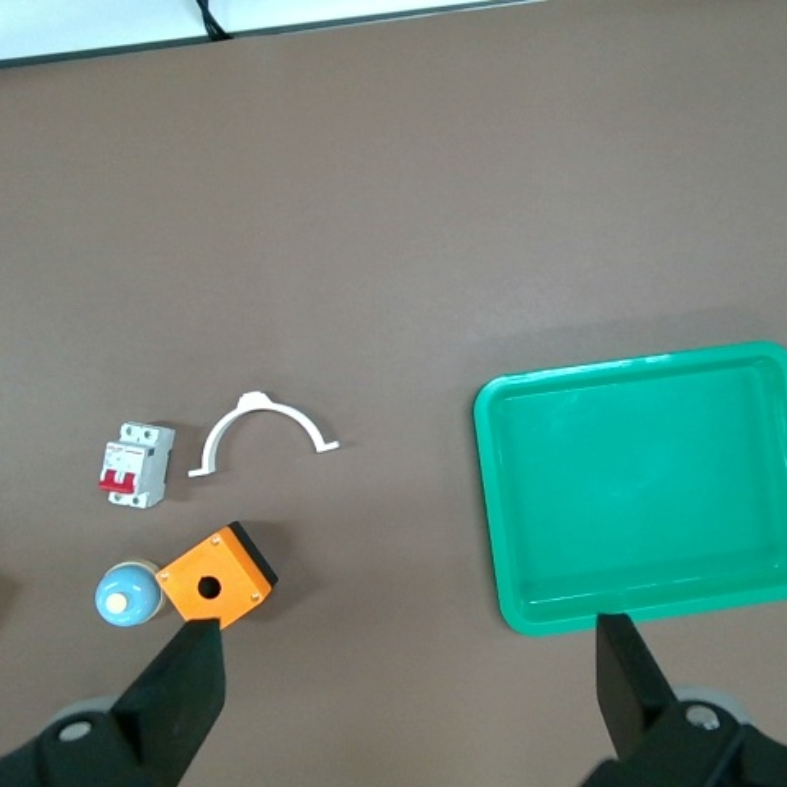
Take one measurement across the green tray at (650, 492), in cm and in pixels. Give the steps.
Actual size ~ 25.9 cm
Edges: (631, 360), (665, 615)
Apparent size = sqrt((665 - 631)**2 + (615 - 360)**2) = 257 px
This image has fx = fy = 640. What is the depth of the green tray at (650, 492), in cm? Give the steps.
Distance from the camera = focal length * actual size / apparent size = 640 * 25.9 / 257 = 64.5 cm
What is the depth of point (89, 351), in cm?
64.3
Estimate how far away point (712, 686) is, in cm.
66.3
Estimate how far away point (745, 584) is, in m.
0.646
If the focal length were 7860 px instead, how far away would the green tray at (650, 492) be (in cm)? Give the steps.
Distance from the camera = focal length * actual size / apparent size = 7860 * 25.9 / 257 = 792.1 cm
